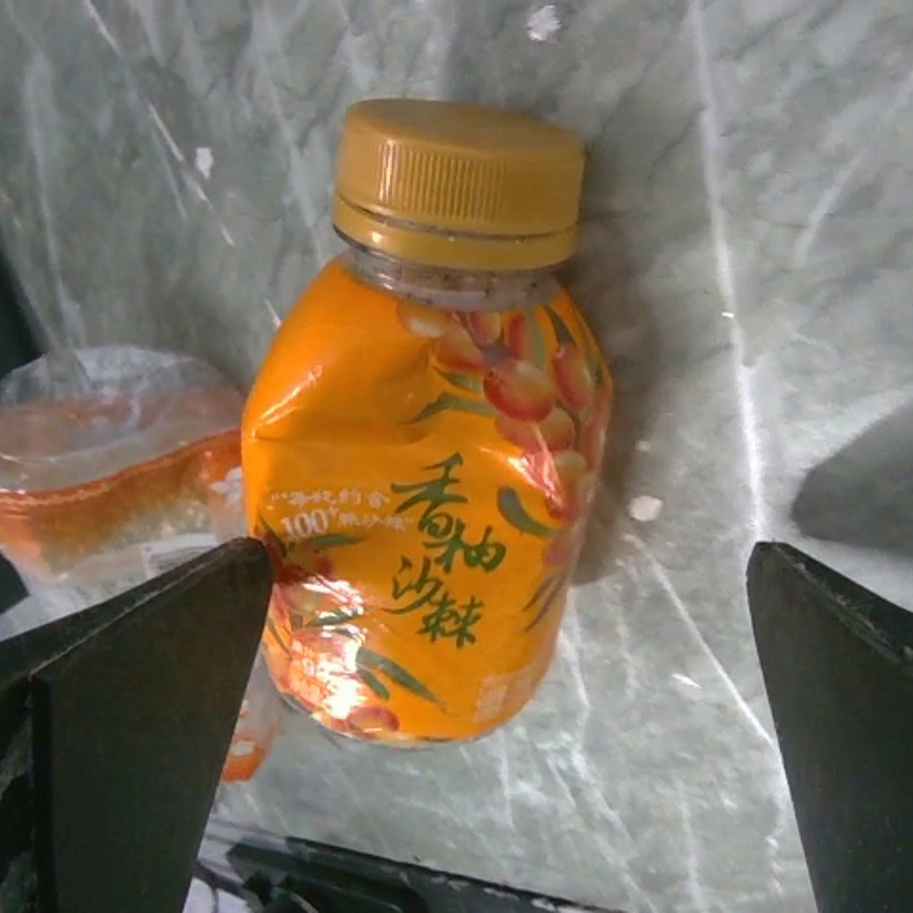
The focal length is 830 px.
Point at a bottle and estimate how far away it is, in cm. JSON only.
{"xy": [430, 400], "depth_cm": 13.5}
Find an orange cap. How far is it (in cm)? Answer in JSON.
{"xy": [459, 172], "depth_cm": 12.4}
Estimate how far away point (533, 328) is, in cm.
13.9
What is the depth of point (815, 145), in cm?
12.2
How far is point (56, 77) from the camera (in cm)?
23.1
